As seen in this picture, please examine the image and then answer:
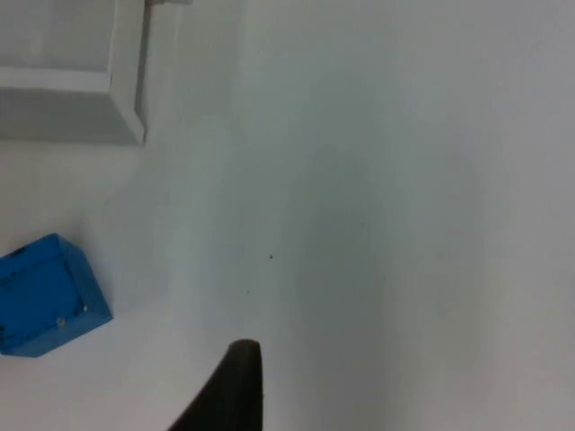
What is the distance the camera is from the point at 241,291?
1.145ft

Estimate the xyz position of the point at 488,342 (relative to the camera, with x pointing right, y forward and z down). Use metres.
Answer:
(0.126, 0.345, 0.070)

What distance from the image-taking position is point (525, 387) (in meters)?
0.339

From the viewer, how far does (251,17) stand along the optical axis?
398 millimetres

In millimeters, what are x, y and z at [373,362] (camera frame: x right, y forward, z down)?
(54, 340, 81)

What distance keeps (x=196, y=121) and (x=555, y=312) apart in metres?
0.267

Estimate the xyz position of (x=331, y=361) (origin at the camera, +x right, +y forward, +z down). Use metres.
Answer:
(0.028, 0.340, 0.081)

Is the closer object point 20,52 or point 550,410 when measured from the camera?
point 550,410

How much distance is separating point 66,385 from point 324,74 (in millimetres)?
265

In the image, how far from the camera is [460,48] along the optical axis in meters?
0.397

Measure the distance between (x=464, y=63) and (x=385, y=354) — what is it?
0.214 m

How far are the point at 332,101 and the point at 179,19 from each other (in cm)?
12.6

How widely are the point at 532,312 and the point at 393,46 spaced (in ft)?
0.675

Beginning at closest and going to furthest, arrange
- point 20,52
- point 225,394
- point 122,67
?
point 225,394 → point 122,67 → point 20,52

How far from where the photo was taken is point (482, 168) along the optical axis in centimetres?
37.4

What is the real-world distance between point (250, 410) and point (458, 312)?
0.925 ft

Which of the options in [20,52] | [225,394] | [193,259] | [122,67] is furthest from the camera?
[20,52]

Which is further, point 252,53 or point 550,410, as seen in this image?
point 252,53

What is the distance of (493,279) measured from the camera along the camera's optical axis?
35.5 centimetres

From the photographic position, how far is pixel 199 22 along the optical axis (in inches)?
15.58

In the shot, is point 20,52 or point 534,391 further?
point 20,52

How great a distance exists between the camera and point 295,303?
1.141ft

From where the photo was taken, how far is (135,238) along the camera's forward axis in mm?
355
